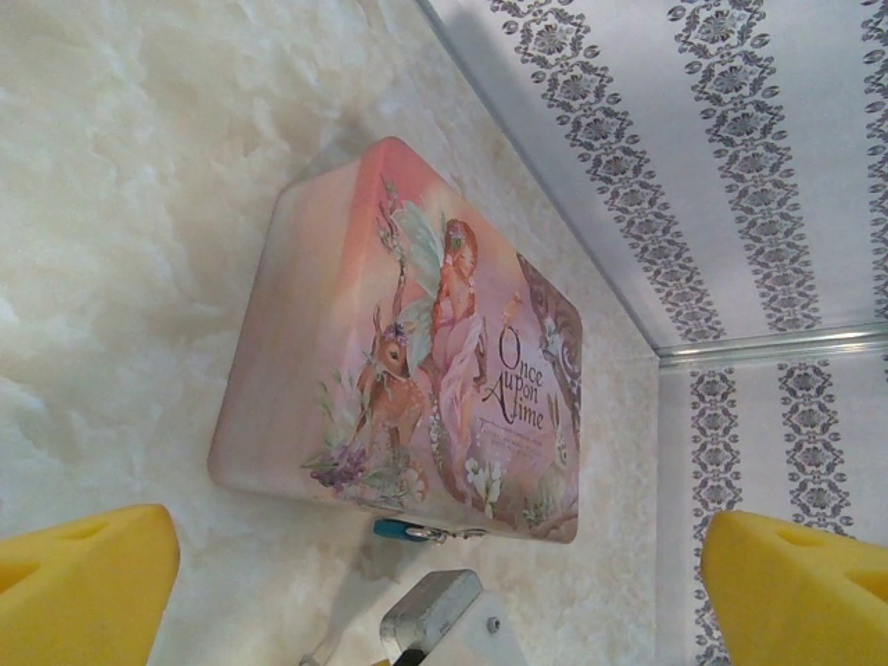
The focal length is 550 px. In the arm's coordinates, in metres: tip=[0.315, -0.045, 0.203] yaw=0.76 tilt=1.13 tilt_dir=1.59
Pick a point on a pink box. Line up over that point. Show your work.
Pink box: at (404, 348)
Where the gripper would land: (18, 508)
Offset right in the picture ≈ 0.113 m
Offset up in the picture ≈ 0.072 m
Picture right, in the arm's axes = (cos(yaw), sin(yaw)) = (cos(0.76), sin(0.76)) = (0.725, 0.689)
Picture up, in the arm's axes = (-sin(yaw), cos(yaw)) = (-0.689, 0.725)
Move = offset right * picture right + offset up * picture up = 0.113 * (0.725, 0.689) + 0.072 * (-0.689, 0.725) = (0.032, 0.130) m
Goal = tip + move = (0.315, -0.045) + (0.032, 0.130) = (0.347, 0.085) m
Distance to move = sqrt(0.032^2 + 0.130^2) = 0.134 m
Lined up to begin with (within 0.02 m)? 0.134 >= 0.02, so no
